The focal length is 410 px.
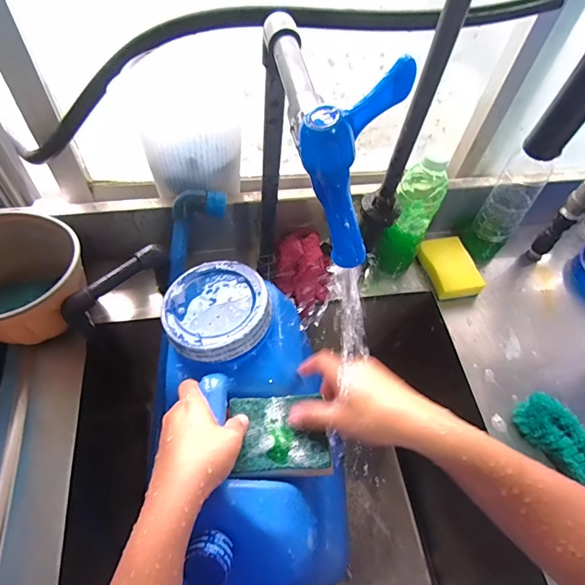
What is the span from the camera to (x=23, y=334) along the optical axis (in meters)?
0.499

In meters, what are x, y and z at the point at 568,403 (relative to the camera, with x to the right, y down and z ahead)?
(0.367, 0.148, 0.545)

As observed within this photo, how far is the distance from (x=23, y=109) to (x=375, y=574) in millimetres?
932

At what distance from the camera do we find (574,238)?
2.413 ft

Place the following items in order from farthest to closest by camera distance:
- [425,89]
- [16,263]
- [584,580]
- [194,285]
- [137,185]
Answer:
[137,185]
[16,263]
[194,285]
[425,89]
[584,580]

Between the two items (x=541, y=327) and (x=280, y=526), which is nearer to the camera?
(x=280, y=526)

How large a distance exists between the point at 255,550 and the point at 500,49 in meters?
0.697

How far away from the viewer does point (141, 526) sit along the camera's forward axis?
286 millimetres

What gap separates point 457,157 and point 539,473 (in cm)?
55.4

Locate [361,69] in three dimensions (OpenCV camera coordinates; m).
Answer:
(0.098, -0.317, 0.597)

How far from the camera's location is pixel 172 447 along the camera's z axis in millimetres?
323

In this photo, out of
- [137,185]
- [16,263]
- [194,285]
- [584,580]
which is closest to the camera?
[584,580]

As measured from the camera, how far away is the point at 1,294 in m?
0.568

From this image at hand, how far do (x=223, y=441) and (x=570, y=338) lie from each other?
0.572 metres

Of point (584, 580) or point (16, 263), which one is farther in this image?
point (16, 263)

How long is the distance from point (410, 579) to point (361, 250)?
0.735 metres

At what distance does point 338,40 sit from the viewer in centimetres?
57.0

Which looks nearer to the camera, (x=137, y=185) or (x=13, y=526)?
(x=13, y=526)

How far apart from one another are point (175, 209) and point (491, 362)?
1.597 ft

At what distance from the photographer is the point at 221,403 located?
38.8 centimetres

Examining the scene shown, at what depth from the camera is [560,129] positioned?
224mm

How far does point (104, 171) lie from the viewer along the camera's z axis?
67.9 centimetres

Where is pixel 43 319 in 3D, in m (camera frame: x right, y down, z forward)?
(-0.304, 0.034, 0.489)
